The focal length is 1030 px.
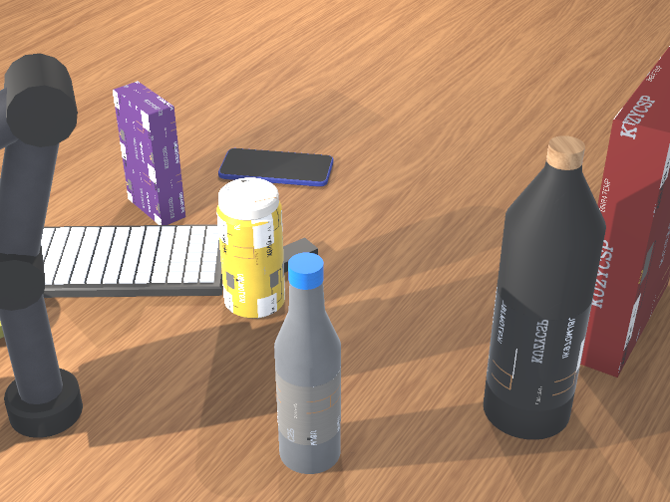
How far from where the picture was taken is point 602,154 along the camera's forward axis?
4.774 ft

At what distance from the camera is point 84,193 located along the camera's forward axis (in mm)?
1377

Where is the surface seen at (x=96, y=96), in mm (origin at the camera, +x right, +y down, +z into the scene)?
(-374, -243, 1602)

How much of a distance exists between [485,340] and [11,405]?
19.90 inches

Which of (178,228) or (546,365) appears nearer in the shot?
(546,365)

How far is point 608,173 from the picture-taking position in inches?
38.08

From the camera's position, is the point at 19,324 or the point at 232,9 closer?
the point at 19,324

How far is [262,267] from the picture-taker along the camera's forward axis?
1120 mm

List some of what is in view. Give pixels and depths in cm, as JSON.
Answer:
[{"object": "jar", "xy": [251, 247], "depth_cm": 110.1}, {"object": "keyboard", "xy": [65, 259], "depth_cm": 123.0}, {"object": "bottle", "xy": [543, 297], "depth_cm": 91.3}]

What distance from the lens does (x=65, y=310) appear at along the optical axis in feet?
3.870

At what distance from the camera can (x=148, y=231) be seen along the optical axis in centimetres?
127.7

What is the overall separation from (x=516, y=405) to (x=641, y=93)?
0.321 meters

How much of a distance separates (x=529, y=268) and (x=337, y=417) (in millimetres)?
227

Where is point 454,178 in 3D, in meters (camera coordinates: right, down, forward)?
(0.163, -0.099, 1.406)

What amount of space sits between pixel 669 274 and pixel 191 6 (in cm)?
105.7

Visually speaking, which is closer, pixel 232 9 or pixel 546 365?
pixel 546 365

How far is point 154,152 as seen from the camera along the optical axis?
1248mm

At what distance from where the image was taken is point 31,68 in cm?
83.4
